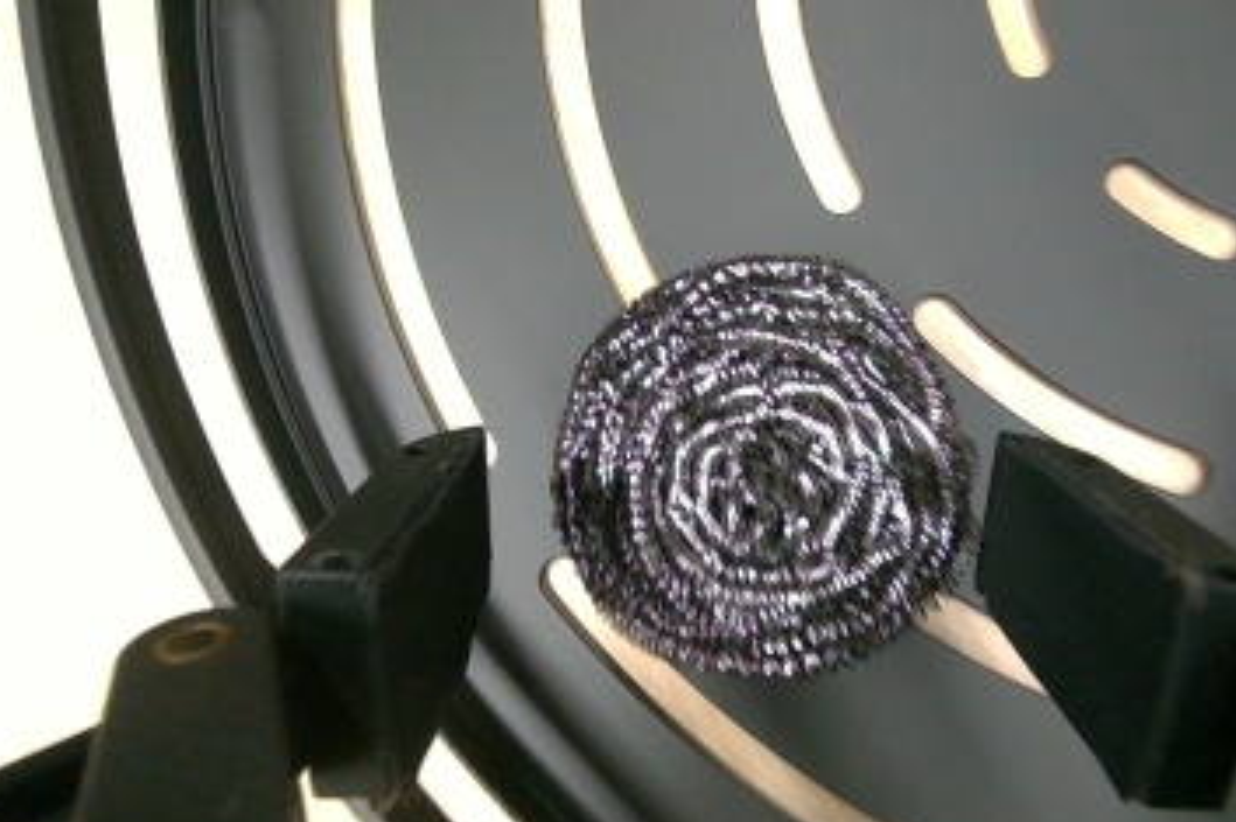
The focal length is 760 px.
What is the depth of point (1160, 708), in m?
0.067
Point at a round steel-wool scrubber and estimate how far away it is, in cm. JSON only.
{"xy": [765, 463], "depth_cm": 9.6}
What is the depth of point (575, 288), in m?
0.139
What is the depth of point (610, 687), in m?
0.135
